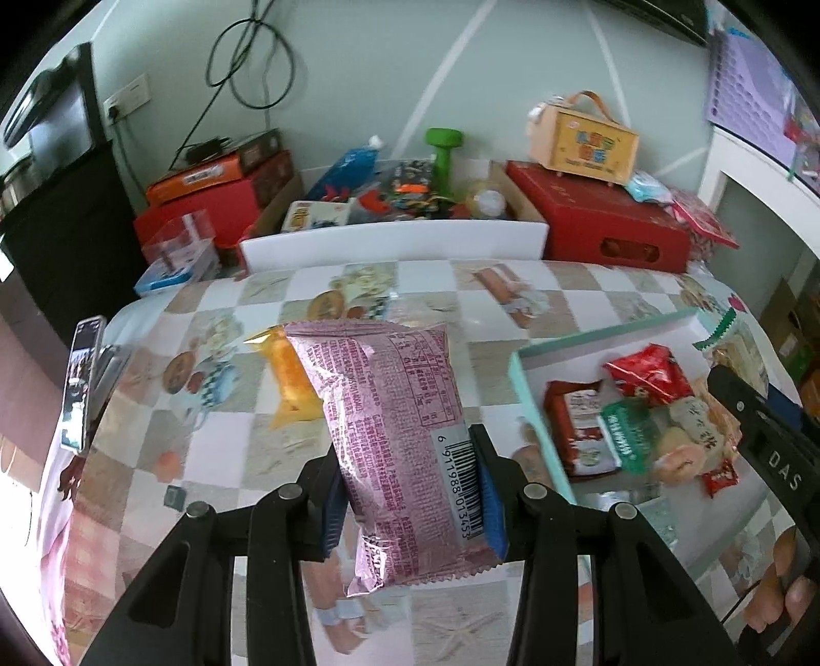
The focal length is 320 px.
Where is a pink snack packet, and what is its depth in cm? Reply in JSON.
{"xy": [380, 410], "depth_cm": 9.0}
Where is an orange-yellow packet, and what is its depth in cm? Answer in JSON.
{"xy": [292, 379], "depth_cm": 21.2}
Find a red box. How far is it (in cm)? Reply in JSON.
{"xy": [605, 215], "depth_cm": 39.0}
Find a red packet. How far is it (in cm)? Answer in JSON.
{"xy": [649, 377], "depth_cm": 19.4}
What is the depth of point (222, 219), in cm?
43.4
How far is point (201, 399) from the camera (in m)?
0.245
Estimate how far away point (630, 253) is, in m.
0.420
